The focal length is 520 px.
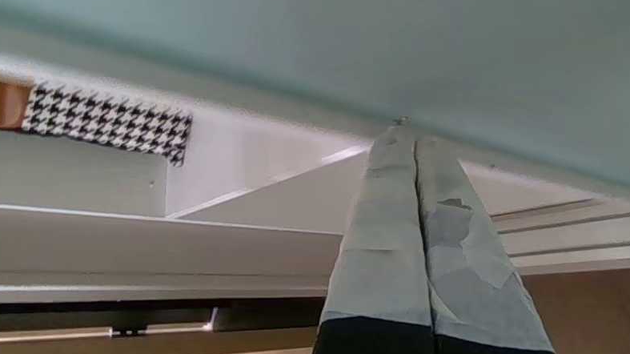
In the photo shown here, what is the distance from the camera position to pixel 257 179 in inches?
25.02

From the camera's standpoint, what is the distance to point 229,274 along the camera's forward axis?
3.034 feet

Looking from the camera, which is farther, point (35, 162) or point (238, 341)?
point (238, 341)

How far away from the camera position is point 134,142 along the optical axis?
77.4 centimetres

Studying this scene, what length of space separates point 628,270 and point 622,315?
0.070 m

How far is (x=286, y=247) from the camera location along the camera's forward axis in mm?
1004

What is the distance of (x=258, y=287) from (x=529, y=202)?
1.626ft

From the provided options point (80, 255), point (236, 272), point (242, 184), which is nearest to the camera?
point (242, 184)

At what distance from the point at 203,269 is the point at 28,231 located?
26.6 centimetres

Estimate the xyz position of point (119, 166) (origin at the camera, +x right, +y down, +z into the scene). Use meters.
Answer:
(-0.296, -0.015, 0.820)

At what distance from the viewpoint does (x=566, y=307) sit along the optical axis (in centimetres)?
82.1

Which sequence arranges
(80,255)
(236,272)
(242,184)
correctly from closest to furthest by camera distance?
1. (242,184)
2. (80,255)
3. (236,272)

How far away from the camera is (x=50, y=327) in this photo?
2.943ft

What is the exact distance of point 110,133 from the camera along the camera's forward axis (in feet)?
2.472

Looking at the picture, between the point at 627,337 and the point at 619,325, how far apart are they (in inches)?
0.81

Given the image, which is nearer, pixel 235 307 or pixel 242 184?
pixel 242 184

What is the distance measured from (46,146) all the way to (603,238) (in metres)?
0.809

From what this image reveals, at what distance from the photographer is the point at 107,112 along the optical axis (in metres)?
0.729

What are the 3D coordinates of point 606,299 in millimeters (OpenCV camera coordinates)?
(458, 193, 771)

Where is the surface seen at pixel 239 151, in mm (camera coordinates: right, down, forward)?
(-95, -32, 679)

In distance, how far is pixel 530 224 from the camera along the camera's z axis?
2.674ft

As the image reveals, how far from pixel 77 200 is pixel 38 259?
0.311 feet

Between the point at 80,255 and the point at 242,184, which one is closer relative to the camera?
the point at 242,184
